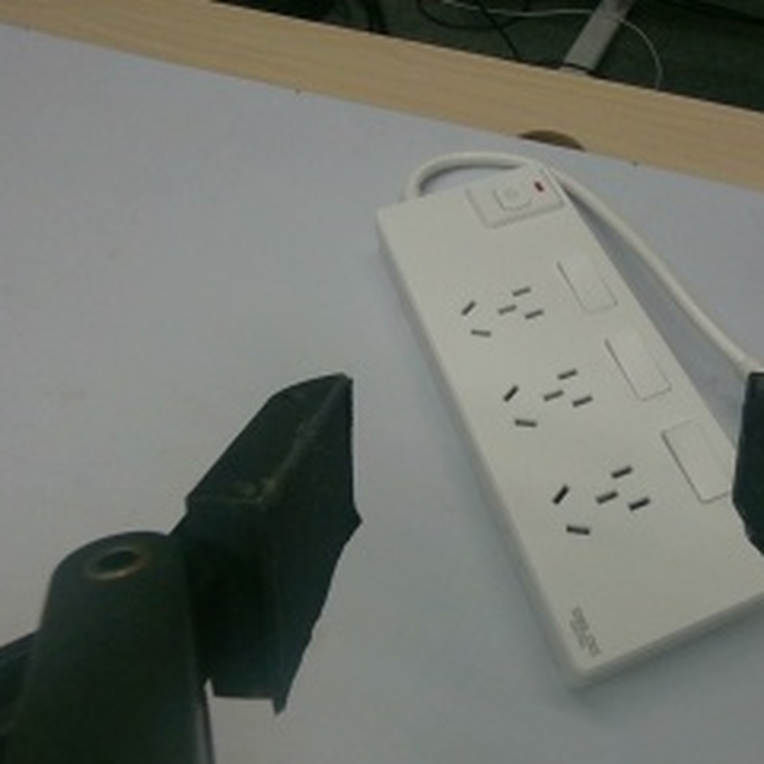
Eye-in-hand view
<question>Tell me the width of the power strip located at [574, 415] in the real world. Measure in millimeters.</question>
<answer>approx. 83mm</answer>
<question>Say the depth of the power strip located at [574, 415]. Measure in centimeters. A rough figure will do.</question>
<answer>approx. 25cm</answer>
